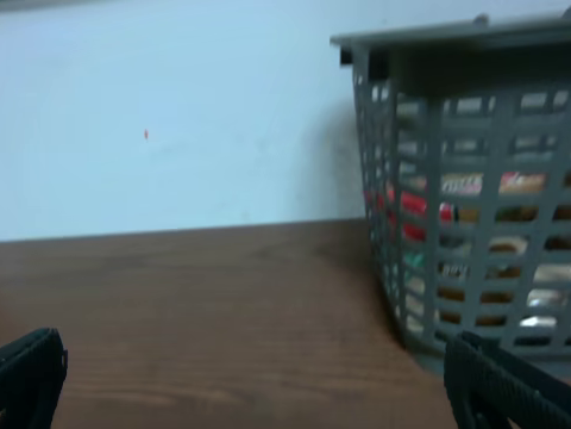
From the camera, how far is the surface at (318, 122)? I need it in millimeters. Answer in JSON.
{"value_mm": 585}
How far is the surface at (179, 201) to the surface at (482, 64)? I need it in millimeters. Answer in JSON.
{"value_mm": 513}
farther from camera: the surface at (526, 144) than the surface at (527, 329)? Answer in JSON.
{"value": false}
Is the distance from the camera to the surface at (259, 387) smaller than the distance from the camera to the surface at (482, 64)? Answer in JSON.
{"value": false}
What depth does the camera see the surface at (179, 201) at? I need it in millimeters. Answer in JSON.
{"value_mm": 635}
